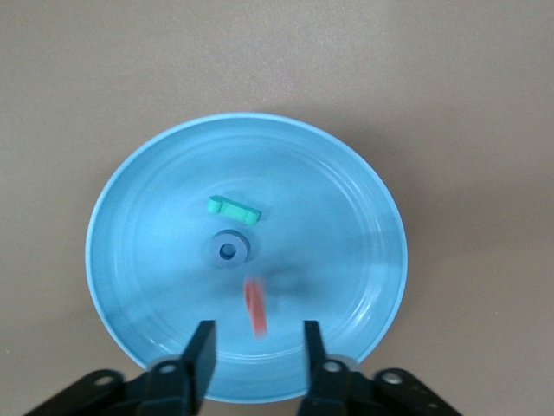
How far should you strafe to line up with the blue plate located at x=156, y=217?
(a) 0.068 meters right (b) 0.068 meters left
b
As viewed from the wrist camera, by how much is the blue plate above or below the gripper's line?
(a) 0.054 meters up (b) 0.054 meters down
a
